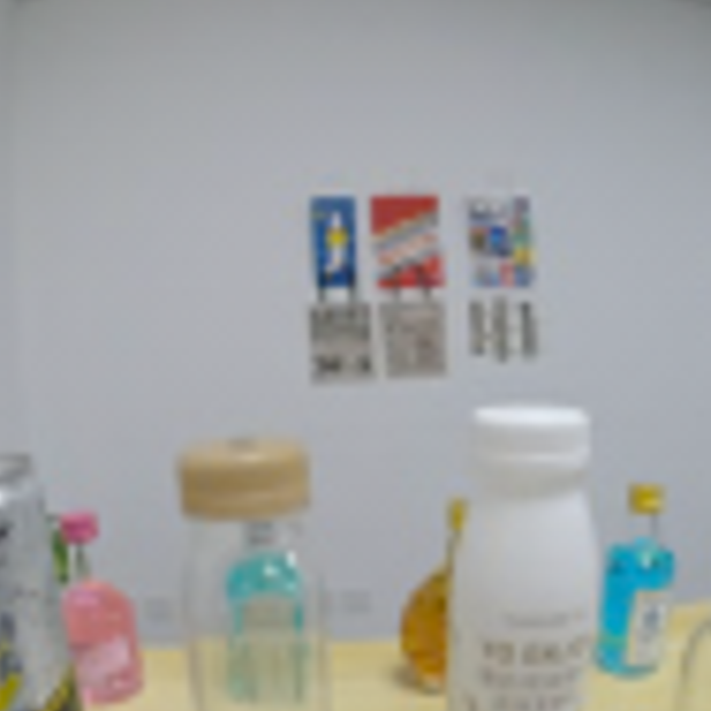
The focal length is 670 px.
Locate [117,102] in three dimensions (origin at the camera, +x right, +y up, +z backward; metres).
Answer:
(-0.730, 0.850, -1.934)

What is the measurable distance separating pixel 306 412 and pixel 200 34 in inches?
50.80

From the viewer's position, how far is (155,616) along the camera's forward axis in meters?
1.999

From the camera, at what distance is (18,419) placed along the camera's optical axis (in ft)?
6.136

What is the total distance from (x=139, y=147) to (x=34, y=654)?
6.595ft

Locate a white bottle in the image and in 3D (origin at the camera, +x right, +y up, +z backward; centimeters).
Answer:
(518, 608), at (5.2, -7.6, -19.0)

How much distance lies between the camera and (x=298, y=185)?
198.4 cm

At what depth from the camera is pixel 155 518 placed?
198.6 cm

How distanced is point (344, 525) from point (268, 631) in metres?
1.912

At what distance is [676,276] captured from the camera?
207.8 centimetres

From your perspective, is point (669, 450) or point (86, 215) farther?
point (669, 450)

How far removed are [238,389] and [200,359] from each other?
0.488 feet

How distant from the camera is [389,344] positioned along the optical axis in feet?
6.615

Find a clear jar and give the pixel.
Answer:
[253, 654]

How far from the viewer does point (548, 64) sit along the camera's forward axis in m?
2.027

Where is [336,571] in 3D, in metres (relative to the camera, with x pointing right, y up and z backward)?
(-0.052, -0.685, -2.034)

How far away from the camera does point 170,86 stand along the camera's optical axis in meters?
1.945
